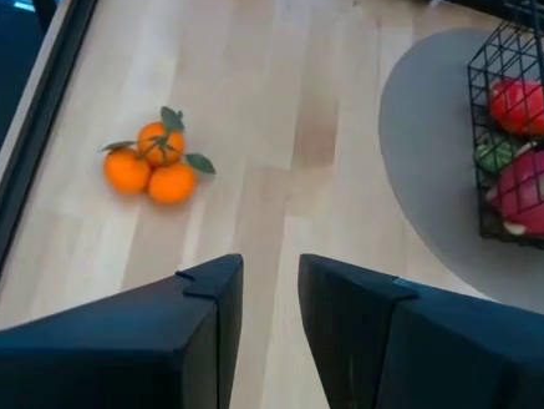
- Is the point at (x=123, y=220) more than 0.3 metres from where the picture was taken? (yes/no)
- Yes
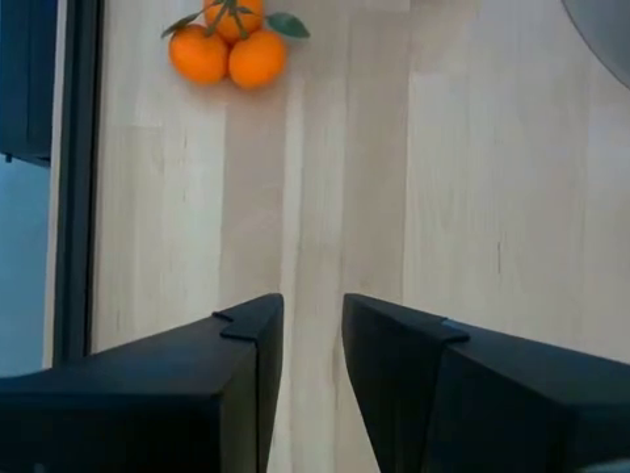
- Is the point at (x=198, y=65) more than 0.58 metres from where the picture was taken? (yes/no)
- No
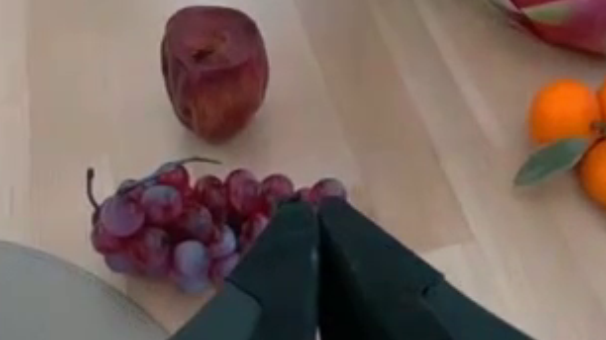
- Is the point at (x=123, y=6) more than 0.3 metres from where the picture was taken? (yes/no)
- Yes
